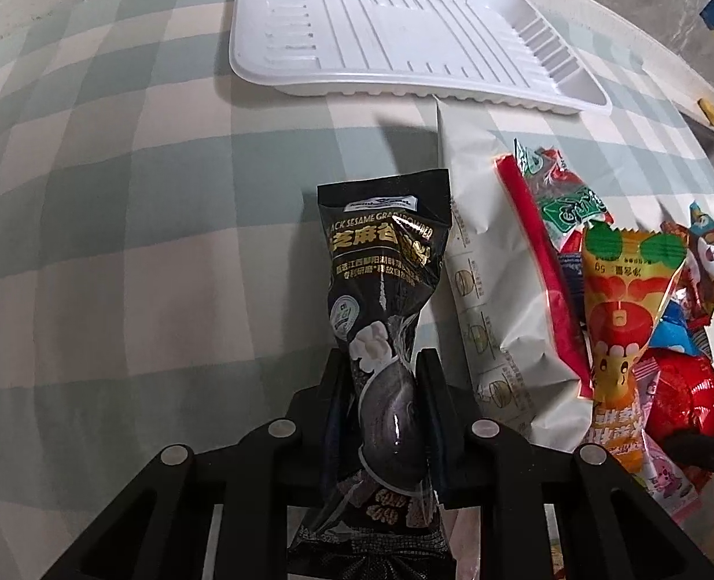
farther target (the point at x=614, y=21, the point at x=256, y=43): the point at x=614, y=21
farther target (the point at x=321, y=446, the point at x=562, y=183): the point at x=562, y=183
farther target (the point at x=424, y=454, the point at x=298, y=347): the point at x=298, y=347
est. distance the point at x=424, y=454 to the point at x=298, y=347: 69 millimetres
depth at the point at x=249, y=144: 168 millimetres
